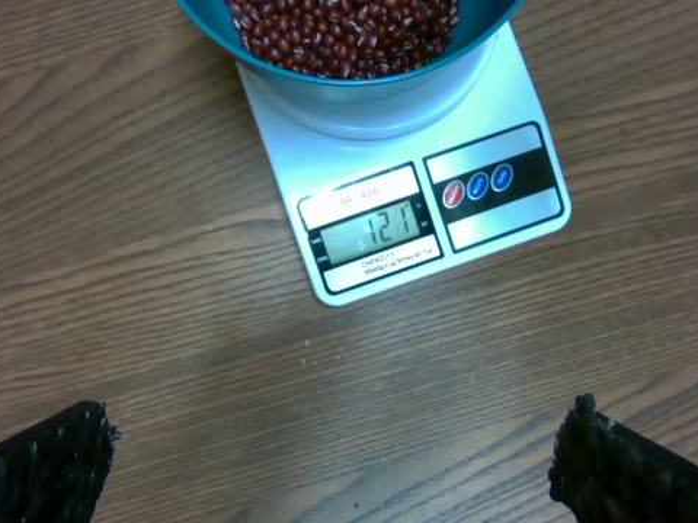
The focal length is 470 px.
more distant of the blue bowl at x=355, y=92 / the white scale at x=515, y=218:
The white scale.
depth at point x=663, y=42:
29.0cm.
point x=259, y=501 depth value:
26.8cm.
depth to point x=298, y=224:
25.8cm.
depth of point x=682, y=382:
27.7cm.
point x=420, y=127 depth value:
25.3cm.
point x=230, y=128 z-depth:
28.1cm.
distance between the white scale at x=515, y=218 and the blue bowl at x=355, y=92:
12.2cm.
